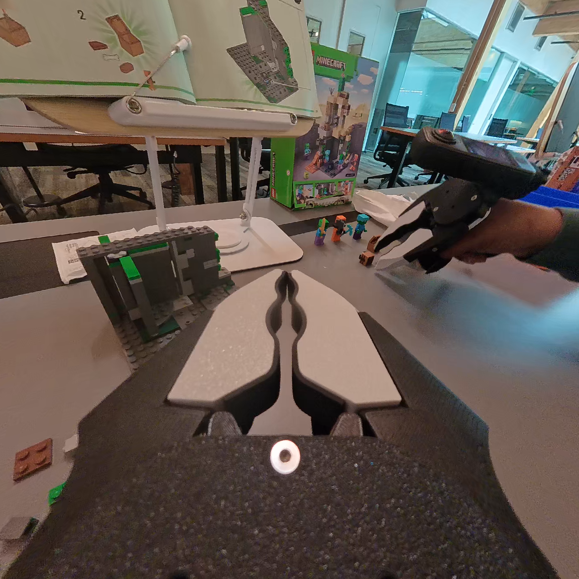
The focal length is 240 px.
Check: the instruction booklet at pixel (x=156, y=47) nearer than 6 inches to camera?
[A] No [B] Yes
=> A
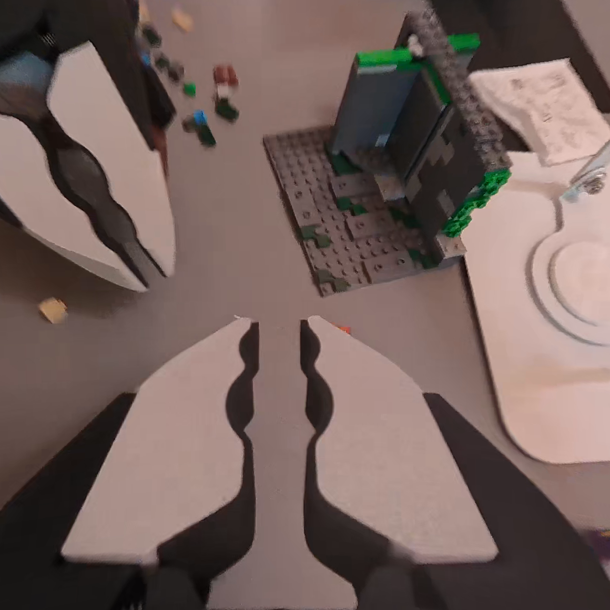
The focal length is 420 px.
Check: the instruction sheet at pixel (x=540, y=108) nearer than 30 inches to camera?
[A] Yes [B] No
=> A
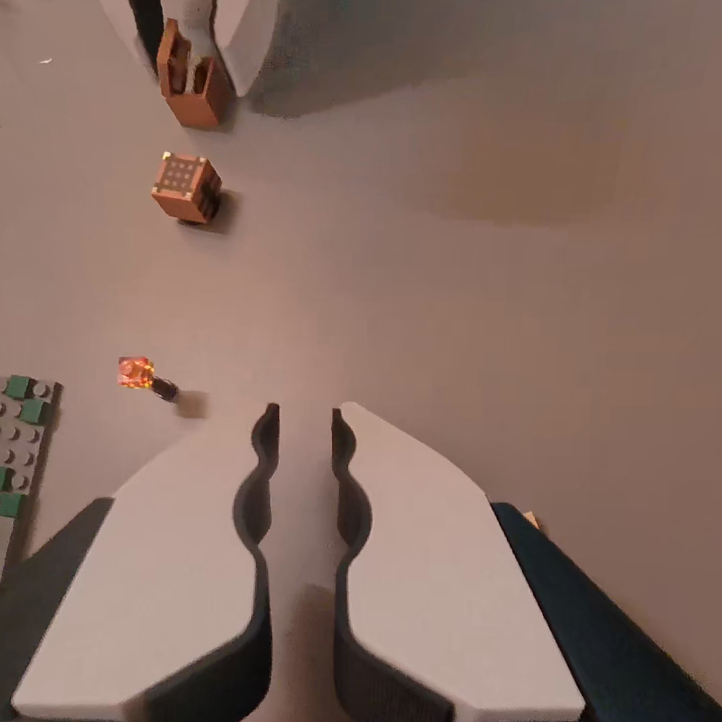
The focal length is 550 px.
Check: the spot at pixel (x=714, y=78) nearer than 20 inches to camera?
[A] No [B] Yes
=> B
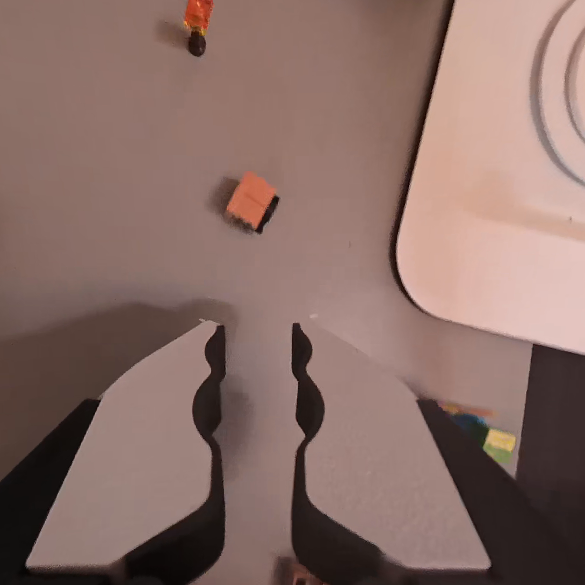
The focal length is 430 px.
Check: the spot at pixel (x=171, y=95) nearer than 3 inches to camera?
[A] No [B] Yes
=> A
